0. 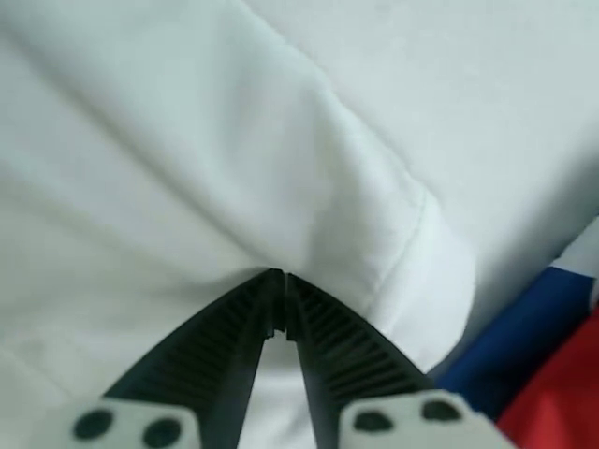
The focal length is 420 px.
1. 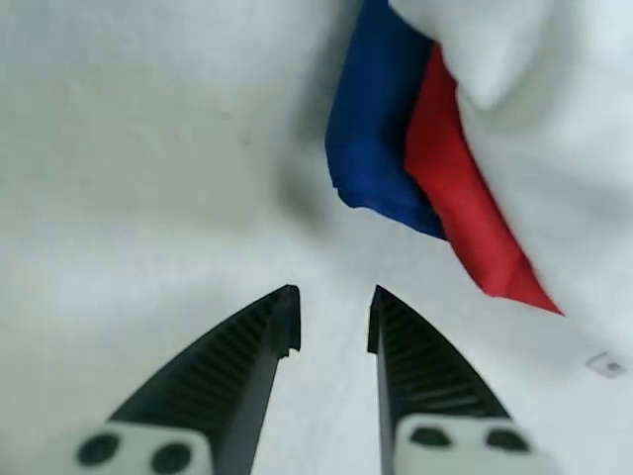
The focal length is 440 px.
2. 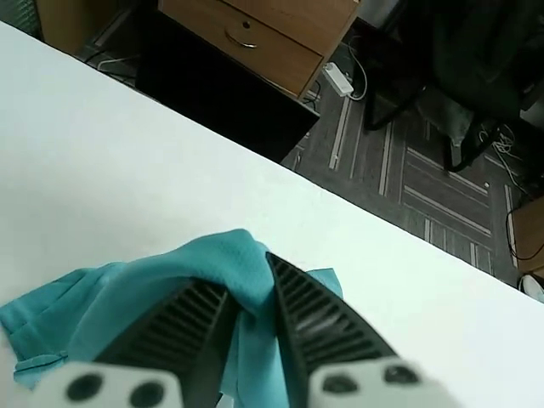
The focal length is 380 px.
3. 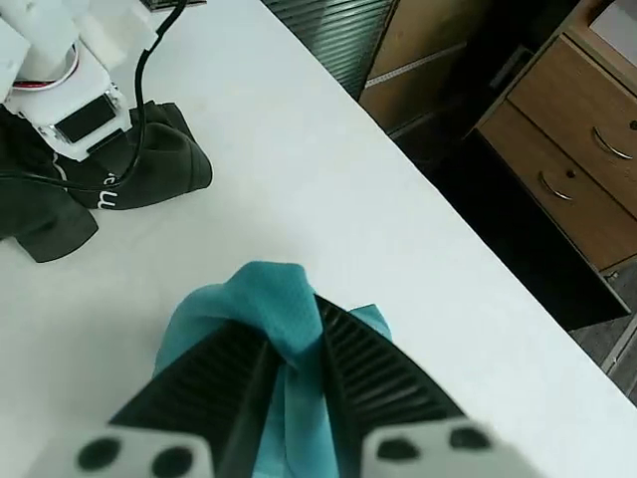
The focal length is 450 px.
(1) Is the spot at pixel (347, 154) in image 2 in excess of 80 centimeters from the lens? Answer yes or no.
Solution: yes
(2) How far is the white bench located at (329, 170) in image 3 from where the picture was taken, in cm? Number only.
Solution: 46.0
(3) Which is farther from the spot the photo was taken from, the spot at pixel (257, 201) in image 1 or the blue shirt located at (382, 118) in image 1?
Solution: spot at pixel (257, 201) in image 1
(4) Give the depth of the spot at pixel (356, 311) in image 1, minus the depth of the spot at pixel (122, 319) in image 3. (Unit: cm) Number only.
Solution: -18.4
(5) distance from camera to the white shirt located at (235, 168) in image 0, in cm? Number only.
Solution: 11.7
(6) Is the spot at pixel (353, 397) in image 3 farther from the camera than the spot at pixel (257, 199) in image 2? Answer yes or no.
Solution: no
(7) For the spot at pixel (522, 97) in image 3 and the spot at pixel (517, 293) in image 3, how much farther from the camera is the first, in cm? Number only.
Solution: 68.8
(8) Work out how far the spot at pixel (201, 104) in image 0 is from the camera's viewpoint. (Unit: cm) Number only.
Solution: 11.3
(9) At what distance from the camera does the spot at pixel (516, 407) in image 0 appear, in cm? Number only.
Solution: 11.3
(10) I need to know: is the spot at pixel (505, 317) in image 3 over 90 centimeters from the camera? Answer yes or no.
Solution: no
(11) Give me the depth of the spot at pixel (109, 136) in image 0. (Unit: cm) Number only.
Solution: 11.3
